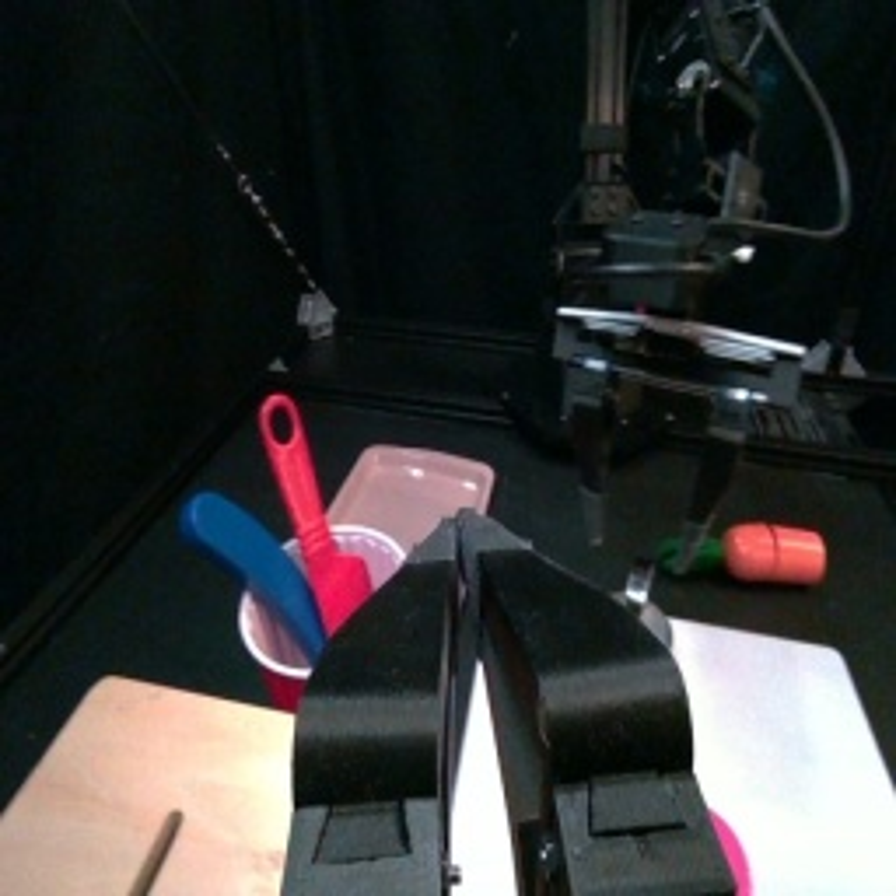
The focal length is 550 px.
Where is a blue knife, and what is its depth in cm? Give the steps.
Position in the image: (232, 537)
Edges: (247, 587), (281, 552)
Apparent size = sqrt((281 - 247)^2 + (587 - 552)^2) = 49 px
Actual size ≈ 2.5 cm
Distance from the camera = focal length * actual size / apparent size = 550 * 2.5 / 49 = 28.1 cm
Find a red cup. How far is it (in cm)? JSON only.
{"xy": [274, 670], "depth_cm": 26.9}
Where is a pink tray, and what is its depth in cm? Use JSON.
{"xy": [400, 491], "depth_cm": 56.4}
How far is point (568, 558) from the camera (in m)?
0.491
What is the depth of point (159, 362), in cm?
55.2
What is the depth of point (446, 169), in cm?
75.0
